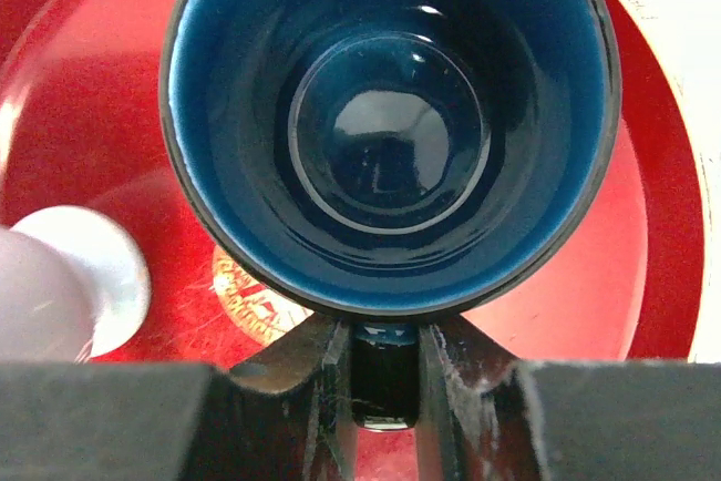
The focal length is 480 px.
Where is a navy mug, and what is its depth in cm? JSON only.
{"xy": [389, 81], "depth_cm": 14.4}
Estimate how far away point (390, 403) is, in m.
0.112
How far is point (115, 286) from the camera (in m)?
0.190
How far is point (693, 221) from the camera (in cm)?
17.0
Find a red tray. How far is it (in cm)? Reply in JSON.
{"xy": [40, 134], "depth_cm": 19.2}
